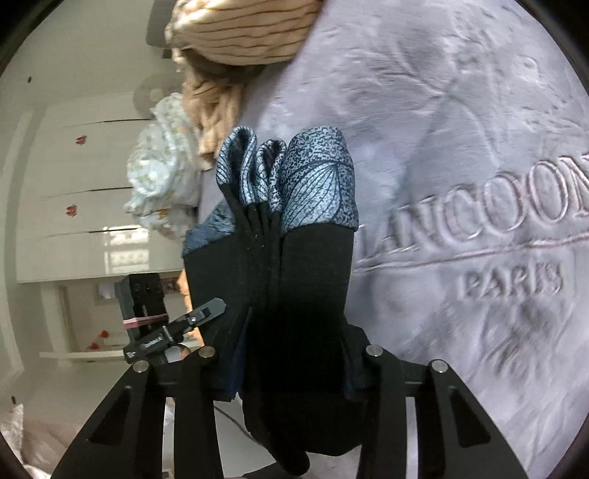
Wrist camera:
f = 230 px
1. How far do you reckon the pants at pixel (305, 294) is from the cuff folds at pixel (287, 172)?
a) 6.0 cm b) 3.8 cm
a
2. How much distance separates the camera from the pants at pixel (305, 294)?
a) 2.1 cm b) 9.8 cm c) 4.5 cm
b
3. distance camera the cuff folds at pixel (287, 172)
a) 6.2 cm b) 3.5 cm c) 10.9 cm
c
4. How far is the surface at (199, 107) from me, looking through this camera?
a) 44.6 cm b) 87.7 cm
a
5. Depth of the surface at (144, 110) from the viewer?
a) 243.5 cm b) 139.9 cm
b
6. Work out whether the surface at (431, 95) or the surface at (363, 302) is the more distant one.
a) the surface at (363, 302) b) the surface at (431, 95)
a
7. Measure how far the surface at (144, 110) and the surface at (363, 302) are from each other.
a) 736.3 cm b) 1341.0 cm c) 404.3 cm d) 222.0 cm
d
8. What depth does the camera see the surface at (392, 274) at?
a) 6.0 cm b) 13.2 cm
b
